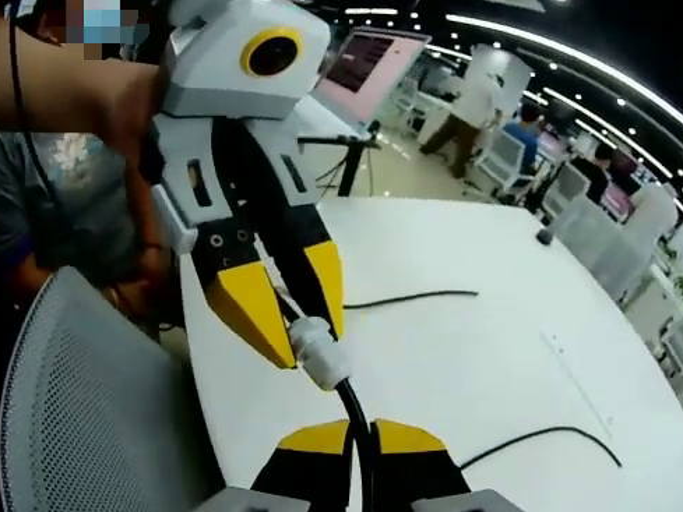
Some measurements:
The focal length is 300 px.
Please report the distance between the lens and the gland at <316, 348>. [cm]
11.7 cm

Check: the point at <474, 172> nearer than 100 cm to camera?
No

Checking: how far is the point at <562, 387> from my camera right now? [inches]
15.0 in

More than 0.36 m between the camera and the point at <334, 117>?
Yes

